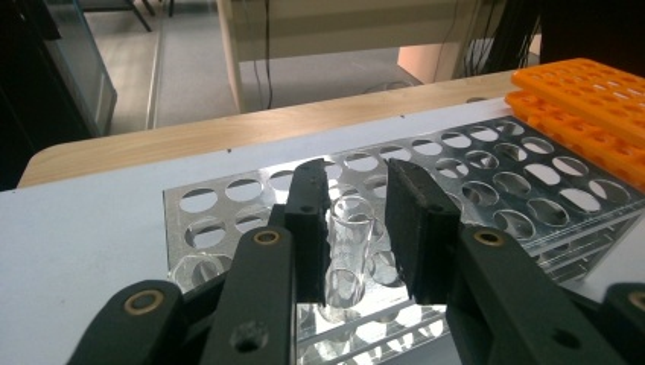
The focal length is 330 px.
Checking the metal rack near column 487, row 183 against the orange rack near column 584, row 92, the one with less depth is the metal rack.
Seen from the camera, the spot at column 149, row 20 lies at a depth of 318.7 cm.
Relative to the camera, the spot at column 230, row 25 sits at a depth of 134.2 cm.
